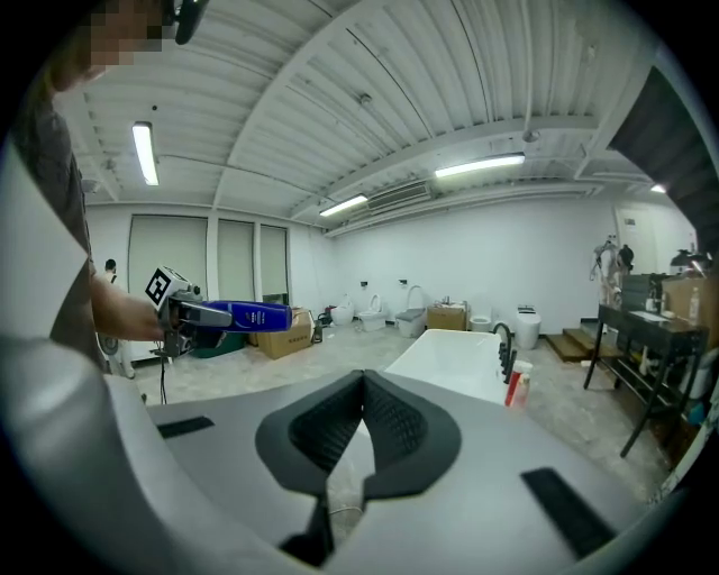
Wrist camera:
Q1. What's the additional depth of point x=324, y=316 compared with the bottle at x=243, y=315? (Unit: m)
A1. 4.15 m

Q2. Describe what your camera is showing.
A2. A wide fisheye view shows a white-walled room with a white bathtub, several toilets along the far wall, cardboard boxes, a dark table on the right, and a person on the left holding a device with a blue object at its end.

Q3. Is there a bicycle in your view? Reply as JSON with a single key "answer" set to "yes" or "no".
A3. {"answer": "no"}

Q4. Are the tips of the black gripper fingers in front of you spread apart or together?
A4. The fingertips are together, so the gripper looks closed.

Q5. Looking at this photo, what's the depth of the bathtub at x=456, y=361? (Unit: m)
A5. 1.53 m

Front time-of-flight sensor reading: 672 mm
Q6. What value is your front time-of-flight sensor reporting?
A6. The front time-of-flight sensor reports 672 mm.

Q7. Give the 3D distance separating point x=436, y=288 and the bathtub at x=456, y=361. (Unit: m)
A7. 2.05 m

